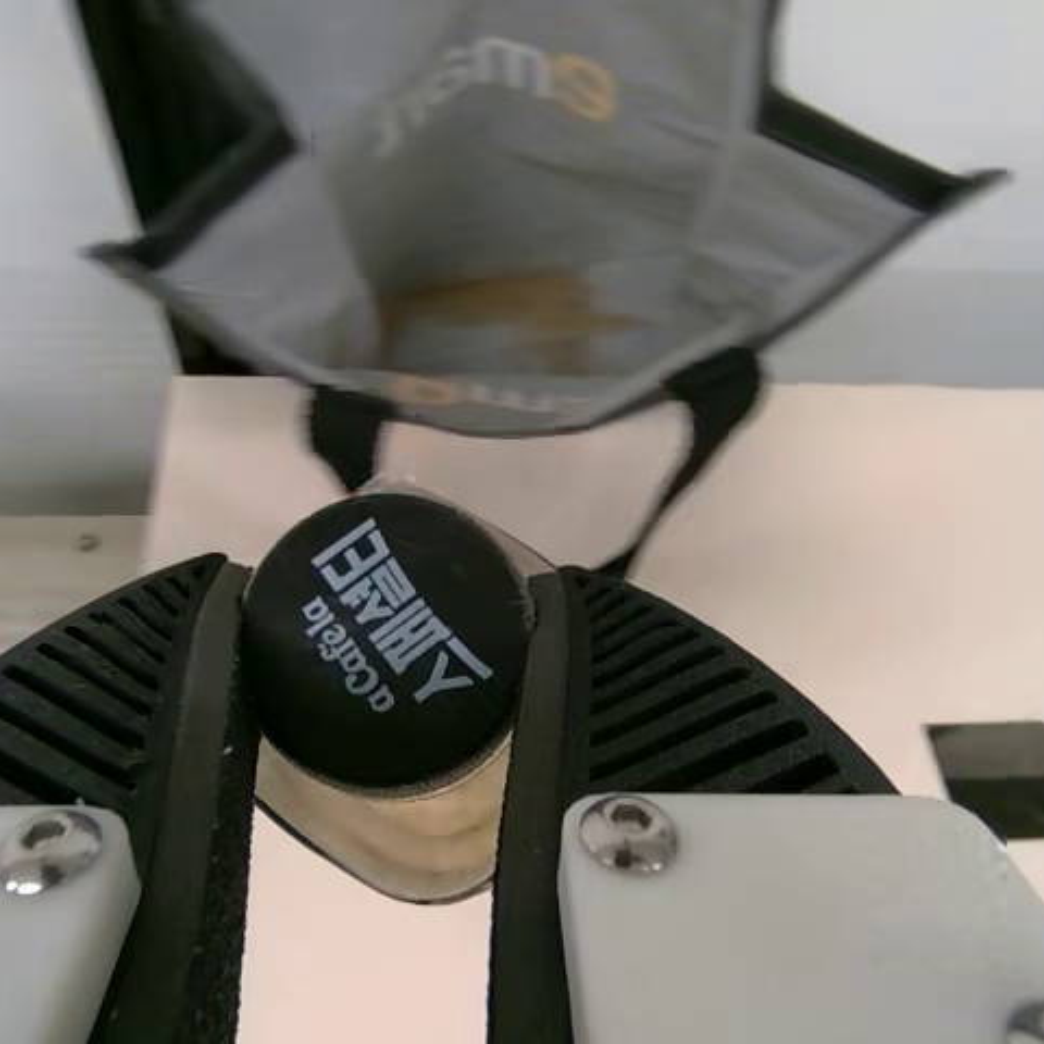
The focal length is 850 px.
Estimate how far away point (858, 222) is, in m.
0.270
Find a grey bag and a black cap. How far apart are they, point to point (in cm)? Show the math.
Grey bag: at (496, 216), depth ≈ 56.0 cm
Black cap: at (390, 610), depth ≈ 10.9 cm
Difference in the image plane ≈ 21.0 cm
Depth difference = 56.0 - 10.9 = 45.1 cm
Total distance = sqrt(difference in the image plane^2 + depth difference^2) = sqrt(21.0^2 + 45.1^2) = 49.7 cm
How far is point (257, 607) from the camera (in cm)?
11.2
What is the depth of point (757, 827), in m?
0.069
